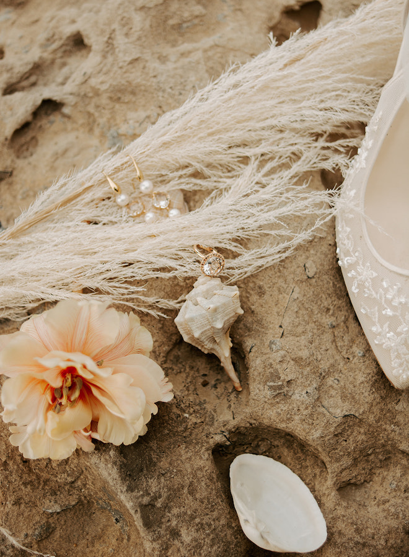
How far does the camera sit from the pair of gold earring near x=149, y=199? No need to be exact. 32 cm
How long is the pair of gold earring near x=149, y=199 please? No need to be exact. 4 cm
